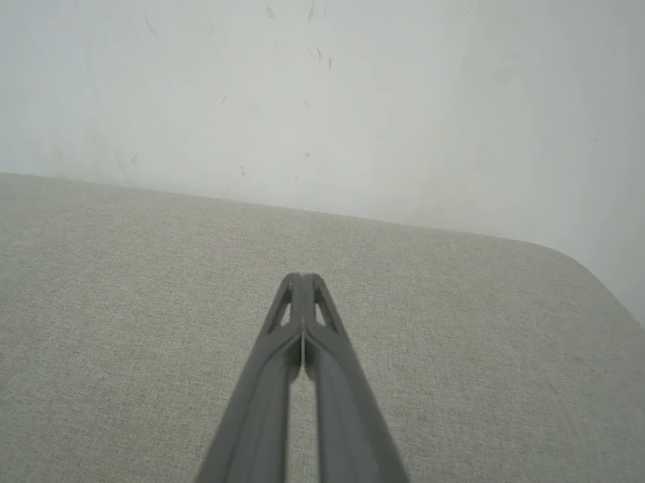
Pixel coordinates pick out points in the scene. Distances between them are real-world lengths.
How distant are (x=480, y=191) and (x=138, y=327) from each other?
58.1 centimetres

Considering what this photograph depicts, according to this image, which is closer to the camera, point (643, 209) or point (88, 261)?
point (88, 261)

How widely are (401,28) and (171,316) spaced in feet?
1.629

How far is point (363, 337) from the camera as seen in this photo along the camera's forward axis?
0.968 feet

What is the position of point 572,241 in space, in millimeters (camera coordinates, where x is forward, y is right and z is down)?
(649, 474, 0)

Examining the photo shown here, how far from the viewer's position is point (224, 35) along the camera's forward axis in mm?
514

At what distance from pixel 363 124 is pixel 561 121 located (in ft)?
1.019

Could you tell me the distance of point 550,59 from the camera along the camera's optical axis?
49.0 cm

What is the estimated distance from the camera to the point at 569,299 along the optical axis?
0.398 metres

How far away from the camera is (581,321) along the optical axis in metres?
0.365

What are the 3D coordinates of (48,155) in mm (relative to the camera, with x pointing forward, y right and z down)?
(676, -596, -186)

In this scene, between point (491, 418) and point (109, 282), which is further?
point (109, 282)

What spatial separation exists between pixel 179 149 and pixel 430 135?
1.526 feet

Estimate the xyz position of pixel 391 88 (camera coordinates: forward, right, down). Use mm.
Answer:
(535, 109, -244)

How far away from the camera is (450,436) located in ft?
0.778

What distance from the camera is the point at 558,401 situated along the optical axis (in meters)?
0.272

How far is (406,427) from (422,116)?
47.5 cm

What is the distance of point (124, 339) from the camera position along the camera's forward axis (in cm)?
26.0

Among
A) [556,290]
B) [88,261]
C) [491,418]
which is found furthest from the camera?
[556,290]

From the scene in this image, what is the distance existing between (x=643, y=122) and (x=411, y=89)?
0.367m

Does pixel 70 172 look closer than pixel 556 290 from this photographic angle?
No

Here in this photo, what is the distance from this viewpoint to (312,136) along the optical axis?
592 mm

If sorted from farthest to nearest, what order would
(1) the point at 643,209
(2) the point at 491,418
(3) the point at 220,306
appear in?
(1) the point at 643,209 > (3) the point at 220,306 > (2) the point at 491,418
